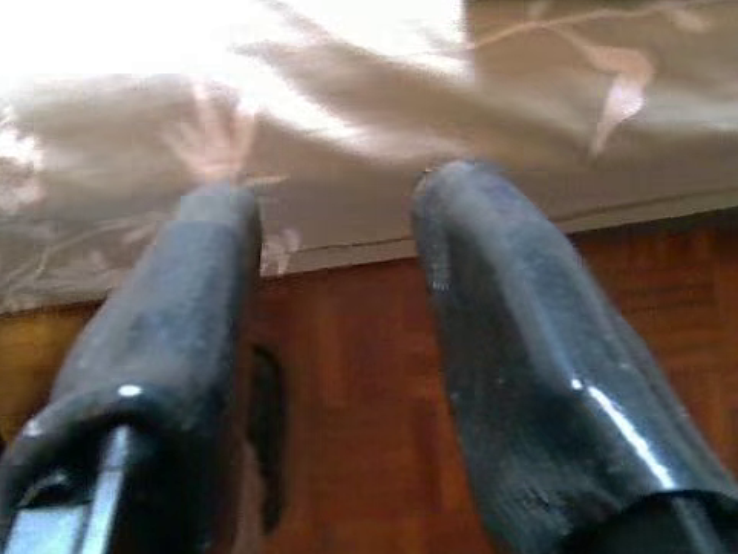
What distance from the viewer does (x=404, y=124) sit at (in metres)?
0.298

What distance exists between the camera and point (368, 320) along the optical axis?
72.6 cm

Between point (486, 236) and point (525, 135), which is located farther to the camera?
point (525, 135)

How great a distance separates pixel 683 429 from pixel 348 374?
671 mm

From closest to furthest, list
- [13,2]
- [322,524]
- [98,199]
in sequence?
[13,2], [98,199], [322,524]

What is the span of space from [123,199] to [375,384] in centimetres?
47.6

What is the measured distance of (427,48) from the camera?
285 mm

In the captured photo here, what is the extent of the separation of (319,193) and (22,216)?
0.155 meters

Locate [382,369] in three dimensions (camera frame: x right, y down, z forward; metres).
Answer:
(0.013, 0.110, 0.730)

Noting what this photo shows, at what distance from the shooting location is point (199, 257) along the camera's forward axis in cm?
6.8

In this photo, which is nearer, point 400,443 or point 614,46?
point 614,46

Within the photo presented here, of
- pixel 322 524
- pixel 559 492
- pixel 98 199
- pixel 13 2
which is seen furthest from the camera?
pixel 322 524

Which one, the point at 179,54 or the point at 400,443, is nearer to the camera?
the point at 179,54

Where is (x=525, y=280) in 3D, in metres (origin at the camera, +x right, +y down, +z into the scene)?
(0.016, 0.000, 0.066)

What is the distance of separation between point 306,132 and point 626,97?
0.157 meters

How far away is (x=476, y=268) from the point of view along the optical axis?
0.240 ft

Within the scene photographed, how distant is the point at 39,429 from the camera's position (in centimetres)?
6.4

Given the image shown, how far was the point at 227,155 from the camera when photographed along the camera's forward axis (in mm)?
293

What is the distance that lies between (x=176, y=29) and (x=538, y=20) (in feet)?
0.544

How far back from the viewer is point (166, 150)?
11.24 inches

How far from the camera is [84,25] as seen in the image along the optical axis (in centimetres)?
26.2

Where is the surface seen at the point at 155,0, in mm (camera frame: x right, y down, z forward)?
(-97, -125, 270)
